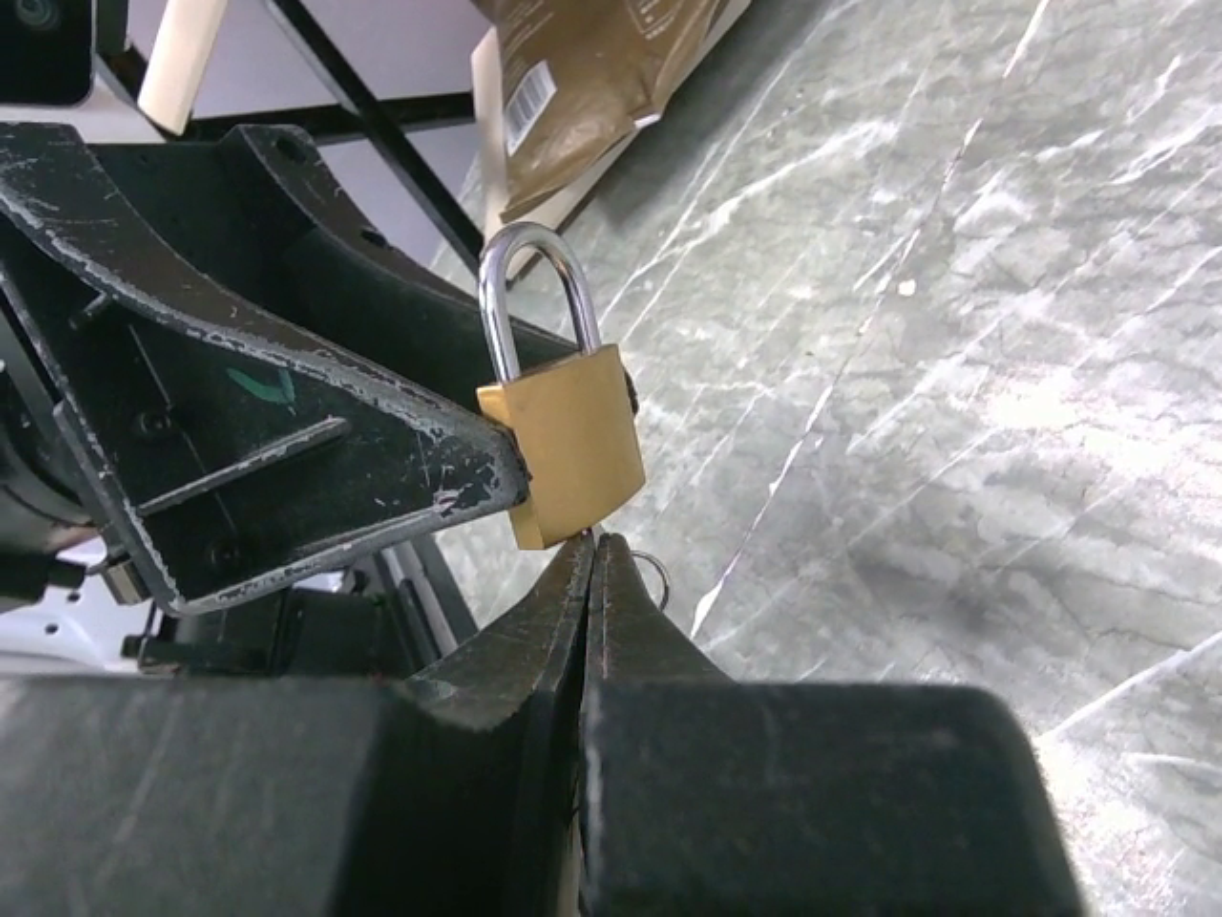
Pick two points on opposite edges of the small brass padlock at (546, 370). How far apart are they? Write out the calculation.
Actual size ≈ 5.7 cm
Opposite edges: (507, 225), (589, 528)
Size in pixels = √((589 − 507)² + (528 − 225)²) = 314 px
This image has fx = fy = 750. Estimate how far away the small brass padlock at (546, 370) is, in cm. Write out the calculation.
Depth = focal length × actual size / size in pixels = 750 × 5.7 / 314 = 13.6 cm
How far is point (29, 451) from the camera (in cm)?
18.4
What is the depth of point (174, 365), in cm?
15.1
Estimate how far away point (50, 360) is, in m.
0.141
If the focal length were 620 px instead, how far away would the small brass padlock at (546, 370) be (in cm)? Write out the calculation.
Depth = focal length × actual size / size in pixels = 620 × 5.7 / 314 = 11.3 cm
